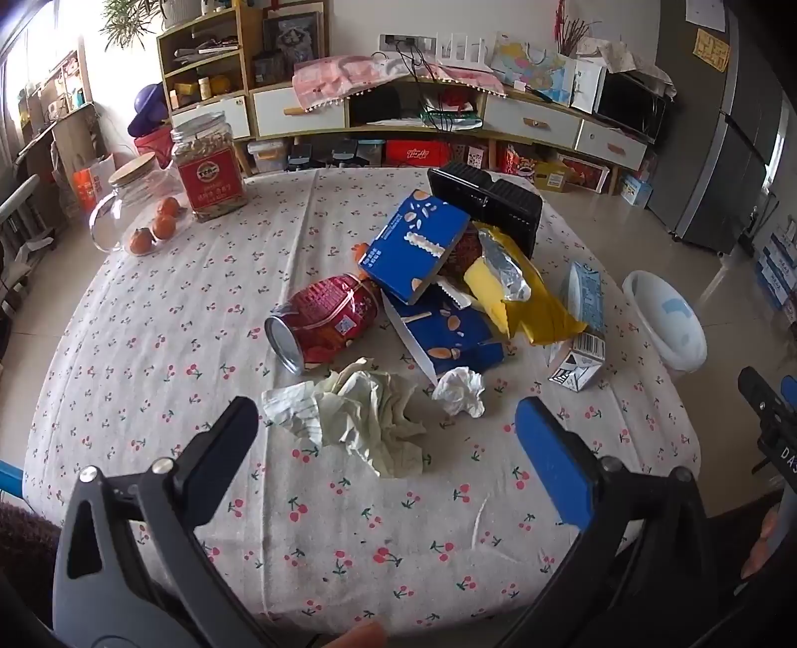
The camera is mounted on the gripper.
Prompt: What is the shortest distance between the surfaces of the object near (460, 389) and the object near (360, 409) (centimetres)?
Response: 1.3 cm

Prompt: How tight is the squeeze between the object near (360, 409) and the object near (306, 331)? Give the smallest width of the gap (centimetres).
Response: 2.4 cm

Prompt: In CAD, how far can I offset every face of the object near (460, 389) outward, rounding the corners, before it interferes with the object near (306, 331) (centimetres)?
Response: 7.0 cm

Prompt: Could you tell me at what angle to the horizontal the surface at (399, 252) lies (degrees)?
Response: 33°

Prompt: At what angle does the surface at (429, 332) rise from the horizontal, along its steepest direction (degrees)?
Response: 7°

